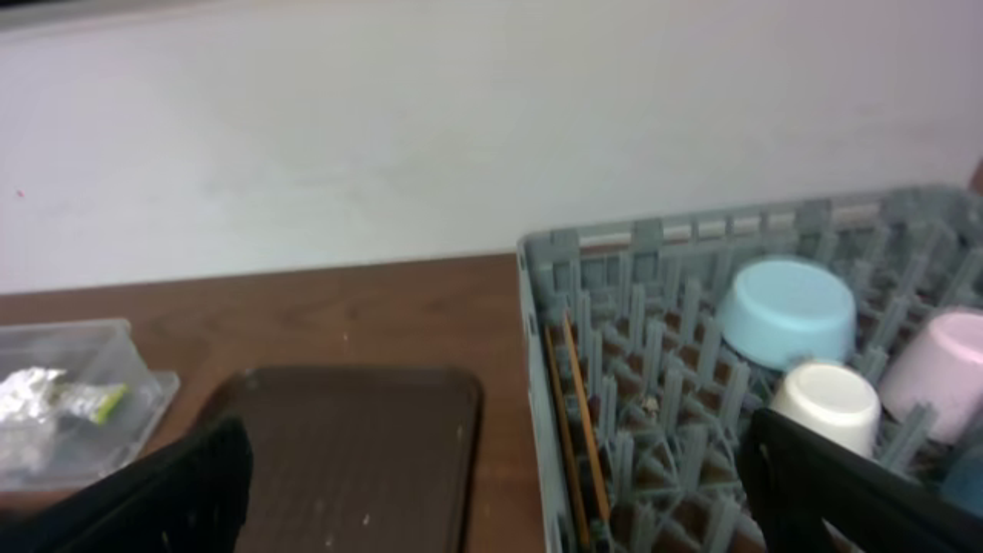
Prompt: my fingertips and the pink cup @ column 933, row 377: how far apart?
Response: 17.6 in

Prompt: my fingertips and the light-blue bowl @ column 787, row 312: how far apart?
Response: 16.5 in

Prompt: my fingertips and the white cup @ column 827, row 400: how far apart?
Response: 13.5 in

